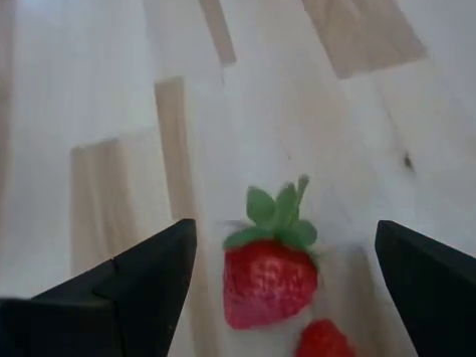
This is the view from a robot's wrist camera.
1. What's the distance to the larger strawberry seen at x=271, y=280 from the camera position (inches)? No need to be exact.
4 inches.
